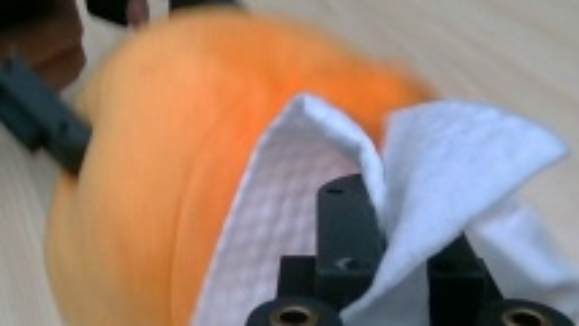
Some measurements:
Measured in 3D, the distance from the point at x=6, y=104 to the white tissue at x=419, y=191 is 0.13 m.
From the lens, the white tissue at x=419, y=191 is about 0.09 m away.
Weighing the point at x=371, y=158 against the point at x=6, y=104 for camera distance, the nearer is the point at x=371, y=158.
